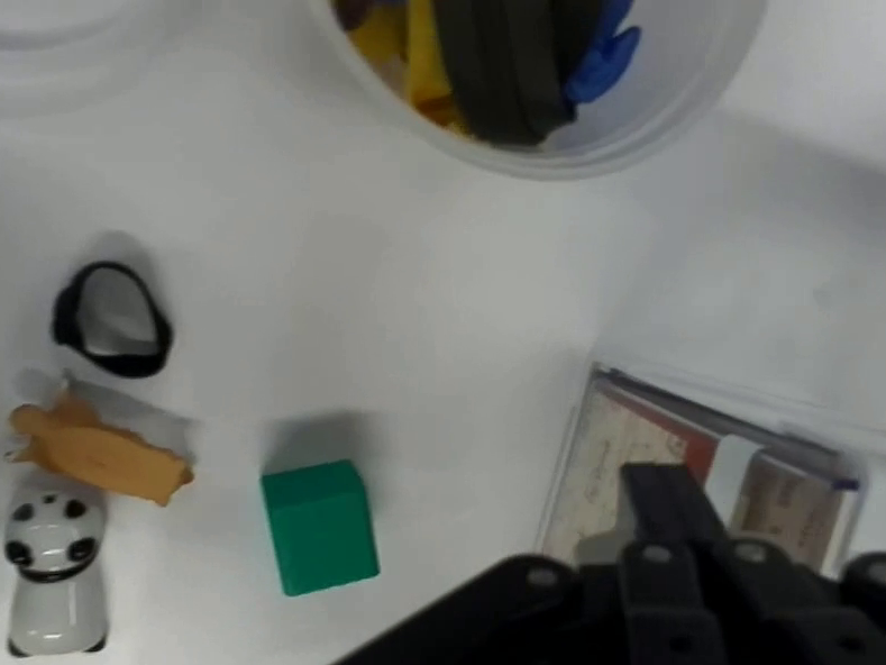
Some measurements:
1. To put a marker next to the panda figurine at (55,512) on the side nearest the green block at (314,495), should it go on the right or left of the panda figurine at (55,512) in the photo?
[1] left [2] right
[2]
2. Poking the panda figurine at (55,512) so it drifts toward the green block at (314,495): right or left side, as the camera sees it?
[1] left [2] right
[1]
